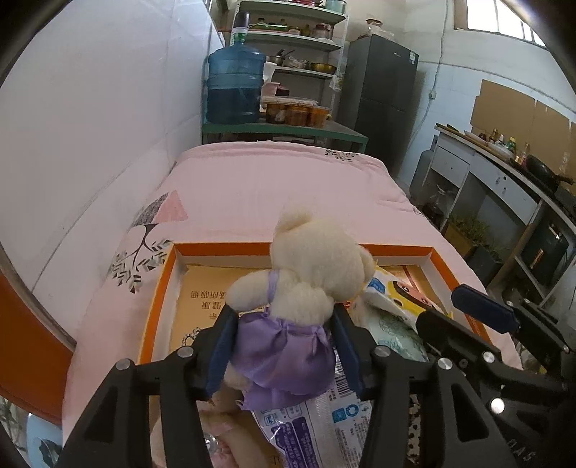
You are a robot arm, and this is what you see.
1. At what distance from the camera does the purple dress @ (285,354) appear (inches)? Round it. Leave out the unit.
4
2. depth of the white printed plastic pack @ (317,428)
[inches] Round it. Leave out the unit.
4
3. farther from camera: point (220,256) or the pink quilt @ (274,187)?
pink quilt @ (274,187)
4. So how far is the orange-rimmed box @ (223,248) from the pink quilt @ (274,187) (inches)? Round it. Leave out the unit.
8
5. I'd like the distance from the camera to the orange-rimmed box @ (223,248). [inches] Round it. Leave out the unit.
8
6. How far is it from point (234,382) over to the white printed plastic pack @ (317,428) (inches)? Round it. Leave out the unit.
2
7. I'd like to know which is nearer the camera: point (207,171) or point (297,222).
point (297,222)
